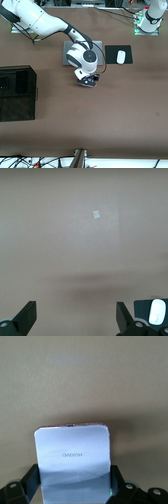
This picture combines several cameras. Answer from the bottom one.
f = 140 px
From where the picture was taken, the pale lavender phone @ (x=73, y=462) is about 5.3 inches away.
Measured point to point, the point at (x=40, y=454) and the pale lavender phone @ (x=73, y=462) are 1.3 inches apart.
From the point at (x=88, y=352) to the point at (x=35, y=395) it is 2.9 inches.
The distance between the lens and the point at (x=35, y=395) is 5.9 inches.
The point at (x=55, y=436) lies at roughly 5.2 inches from the camera.
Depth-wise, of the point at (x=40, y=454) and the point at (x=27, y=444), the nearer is the point at (x=40, y=454).
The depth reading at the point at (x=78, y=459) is 5.3 inches.
